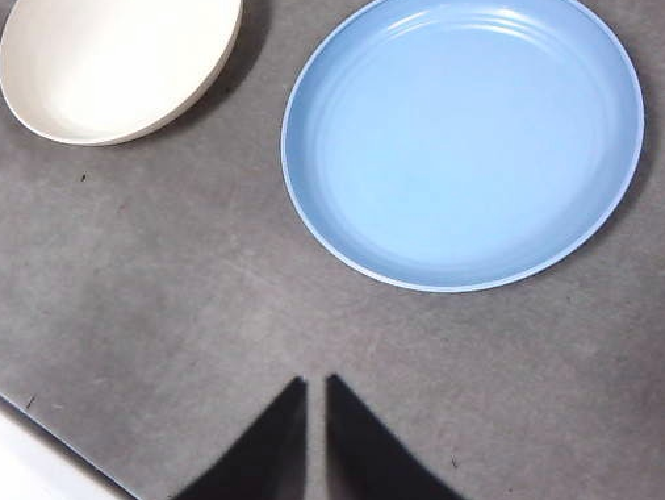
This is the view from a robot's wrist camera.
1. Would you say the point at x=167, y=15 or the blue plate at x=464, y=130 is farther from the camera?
the point at x=167, y=15
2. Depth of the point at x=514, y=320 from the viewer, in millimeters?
323 millimeters
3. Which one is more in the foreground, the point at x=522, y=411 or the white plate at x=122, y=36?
the point at x=522, y=411
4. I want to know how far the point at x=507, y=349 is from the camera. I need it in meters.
0.319 meters
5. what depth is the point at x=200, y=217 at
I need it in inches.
15.4 inches
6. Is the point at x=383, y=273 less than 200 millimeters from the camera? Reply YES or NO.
NO
